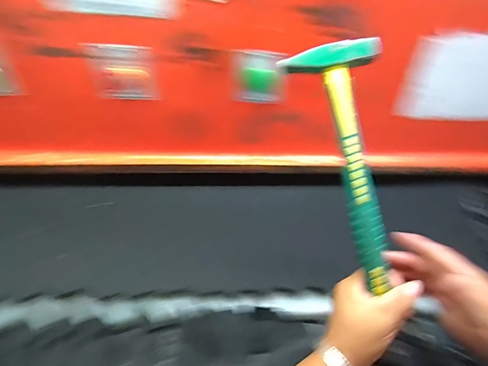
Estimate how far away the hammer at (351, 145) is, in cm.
34.4
